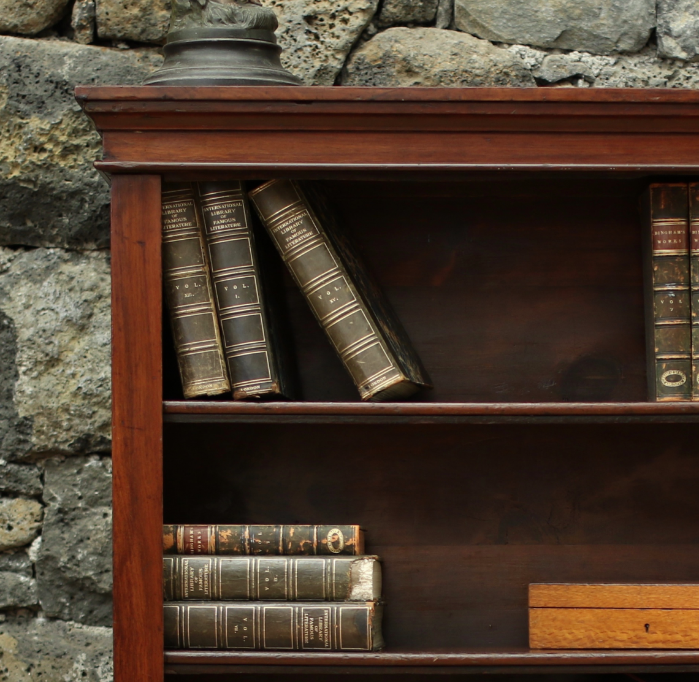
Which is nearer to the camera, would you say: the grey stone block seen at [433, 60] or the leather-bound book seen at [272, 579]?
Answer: the leather-bound book
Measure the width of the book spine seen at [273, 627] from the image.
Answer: 4 cm
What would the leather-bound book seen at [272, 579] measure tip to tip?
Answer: 22 cm
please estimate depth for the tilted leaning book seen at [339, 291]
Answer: 132 cm
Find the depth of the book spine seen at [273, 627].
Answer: 129 cm
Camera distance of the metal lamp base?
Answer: 130 cm
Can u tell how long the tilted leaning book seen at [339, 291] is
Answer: 26 cm
